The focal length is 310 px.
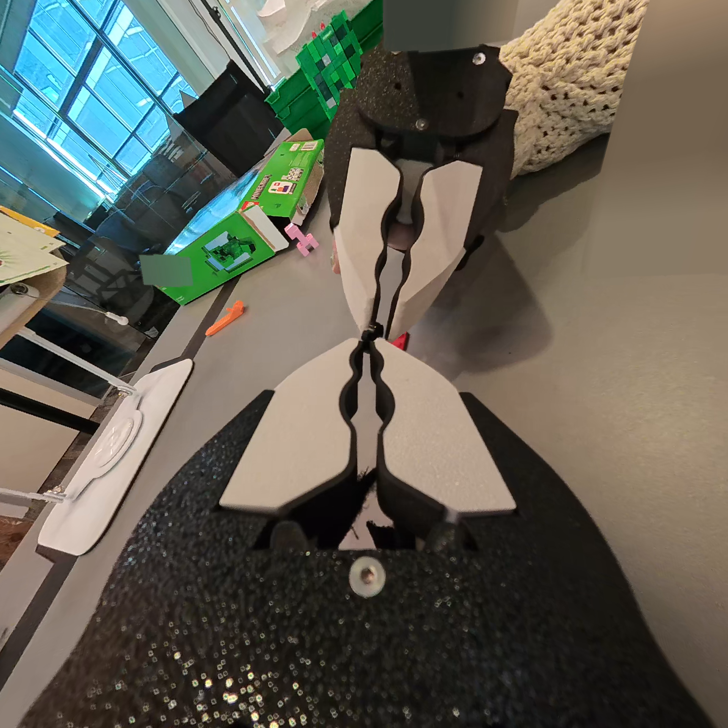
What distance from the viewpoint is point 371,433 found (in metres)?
0.186

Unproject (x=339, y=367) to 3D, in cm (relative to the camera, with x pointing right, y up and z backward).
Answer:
(-0.9, -0.1, -10.6)

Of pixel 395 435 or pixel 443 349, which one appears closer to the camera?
pixel 395 435

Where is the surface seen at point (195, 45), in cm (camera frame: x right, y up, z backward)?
(-168.3, 317.5, -304.3)

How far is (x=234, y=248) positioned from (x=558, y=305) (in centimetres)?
43.6

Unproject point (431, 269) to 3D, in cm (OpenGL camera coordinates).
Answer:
(3.1, 4.4, -14.2)

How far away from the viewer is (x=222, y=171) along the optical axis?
3.503 m

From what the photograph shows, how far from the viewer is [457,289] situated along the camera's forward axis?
0.703ft

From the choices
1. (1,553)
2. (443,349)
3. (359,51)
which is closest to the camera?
(443,349)

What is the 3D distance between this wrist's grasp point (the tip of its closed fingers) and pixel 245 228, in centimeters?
37.0

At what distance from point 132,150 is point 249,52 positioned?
2216 mm

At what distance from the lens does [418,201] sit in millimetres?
148

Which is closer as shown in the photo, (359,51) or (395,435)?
(395,435)

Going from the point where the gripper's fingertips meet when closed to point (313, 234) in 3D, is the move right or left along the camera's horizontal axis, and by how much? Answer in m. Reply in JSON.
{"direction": "left", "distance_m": 0.070}

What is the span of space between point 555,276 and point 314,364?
0.154m

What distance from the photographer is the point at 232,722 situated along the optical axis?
3.6cm

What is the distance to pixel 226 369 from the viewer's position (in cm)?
33.9

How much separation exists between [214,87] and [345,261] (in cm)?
178.3

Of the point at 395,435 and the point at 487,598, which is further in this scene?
the point at 395,435

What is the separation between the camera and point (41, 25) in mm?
3319

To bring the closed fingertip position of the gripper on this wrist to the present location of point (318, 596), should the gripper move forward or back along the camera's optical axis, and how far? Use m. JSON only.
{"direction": "back", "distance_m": 0.097}

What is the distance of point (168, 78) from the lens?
3580mm

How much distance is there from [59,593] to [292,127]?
72.6cm

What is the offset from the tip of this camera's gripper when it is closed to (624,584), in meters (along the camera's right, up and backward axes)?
(0.044, -0.047, 0.091)

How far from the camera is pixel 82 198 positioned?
166.19 inches

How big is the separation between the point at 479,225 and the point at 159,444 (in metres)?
0.365

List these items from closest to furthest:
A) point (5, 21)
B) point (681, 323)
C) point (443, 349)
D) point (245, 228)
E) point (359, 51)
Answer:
point (681, 323)
point (443, 349)
point (359, 51)
point (245, 228)
point (5, 21)
